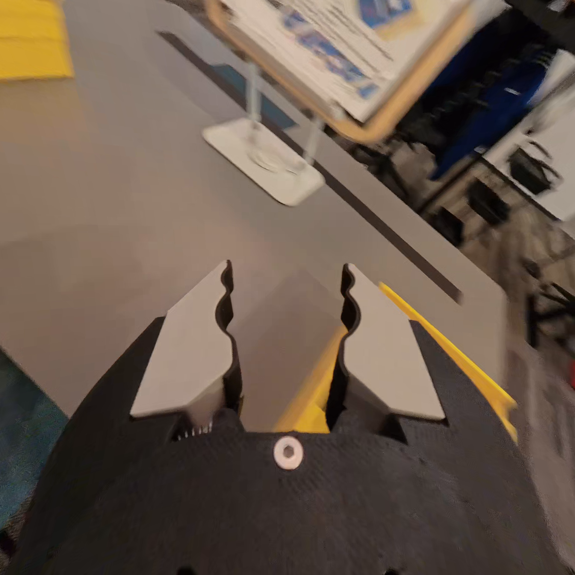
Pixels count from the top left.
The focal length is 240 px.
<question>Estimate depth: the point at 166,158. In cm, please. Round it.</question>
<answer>41 cm</answer>
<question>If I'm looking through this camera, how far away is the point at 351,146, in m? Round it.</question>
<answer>2.20 m</answer>
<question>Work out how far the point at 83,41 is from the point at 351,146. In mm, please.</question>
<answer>2149 mm</answer>
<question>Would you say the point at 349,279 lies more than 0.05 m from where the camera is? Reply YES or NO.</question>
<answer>YES</answer>
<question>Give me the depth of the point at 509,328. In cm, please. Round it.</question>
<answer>181 cm</answer>
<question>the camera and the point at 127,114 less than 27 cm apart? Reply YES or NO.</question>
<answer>NO</answer>
